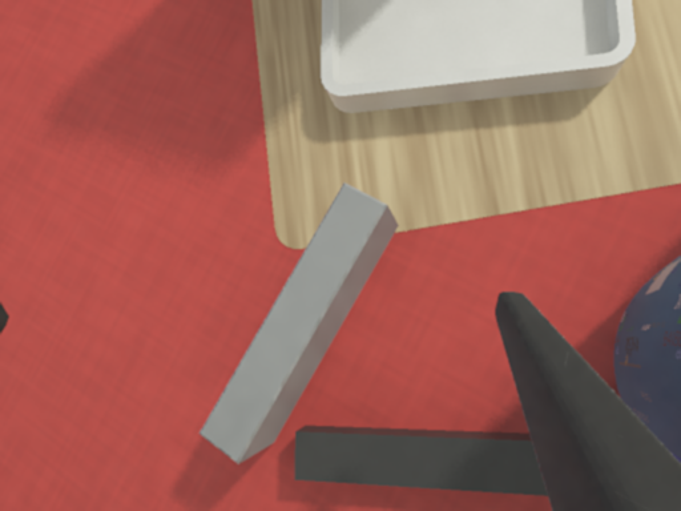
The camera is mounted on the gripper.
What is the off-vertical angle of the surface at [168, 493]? 90°.
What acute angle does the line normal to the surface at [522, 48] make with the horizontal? 90°.
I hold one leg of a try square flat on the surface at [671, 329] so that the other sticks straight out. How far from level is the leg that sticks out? 4°.
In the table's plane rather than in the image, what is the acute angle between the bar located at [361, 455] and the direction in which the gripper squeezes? 0°.
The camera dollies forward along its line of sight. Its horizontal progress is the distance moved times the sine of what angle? 16°.
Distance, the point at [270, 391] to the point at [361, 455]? 1.5 inches.
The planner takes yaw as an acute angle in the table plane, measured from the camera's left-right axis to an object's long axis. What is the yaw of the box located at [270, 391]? 59°.
